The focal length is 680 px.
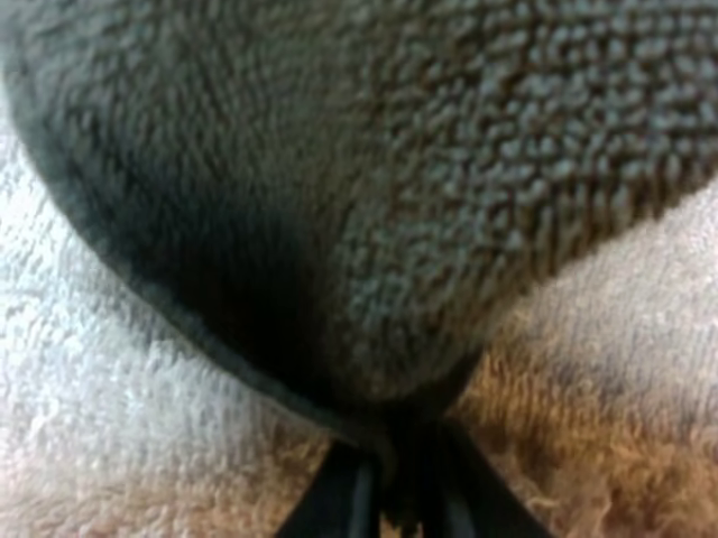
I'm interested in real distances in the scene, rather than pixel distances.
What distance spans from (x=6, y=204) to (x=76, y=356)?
0.121ft

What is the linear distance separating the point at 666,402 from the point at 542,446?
0.101 feet

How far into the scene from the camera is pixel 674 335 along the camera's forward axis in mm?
157

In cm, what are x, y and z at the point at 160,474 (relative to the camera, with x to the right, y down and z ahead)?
(-4.4, 4.2, 14.8)

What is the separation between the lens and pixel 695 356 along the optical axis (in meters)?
0.157

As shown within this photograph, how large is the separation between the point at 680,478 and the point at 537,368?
42mm

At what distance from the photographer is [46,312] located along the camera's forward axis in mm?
149

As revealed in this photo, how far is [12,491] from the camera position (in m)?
0.149

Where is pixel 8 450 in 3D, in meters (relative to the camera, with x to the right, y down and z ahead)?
(-0.078, 0.037, 0.150)

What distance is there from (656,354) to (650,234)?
0.028 m

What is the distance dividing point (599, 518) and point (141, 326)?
10.9cm

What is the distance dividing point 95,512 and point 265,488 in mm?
36

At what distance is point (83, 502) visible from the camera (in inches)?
5.80

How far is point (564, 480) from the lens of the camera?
15.3 centimetres

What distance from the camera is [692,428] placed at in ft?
0.510

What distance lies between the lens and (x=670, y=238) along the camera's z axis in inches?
6.30

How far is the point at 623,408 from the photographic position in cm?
15.5

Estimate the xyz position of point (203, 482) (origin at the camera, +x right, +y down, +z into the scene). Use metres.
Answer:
(-0.035, 0.044, 0.149)
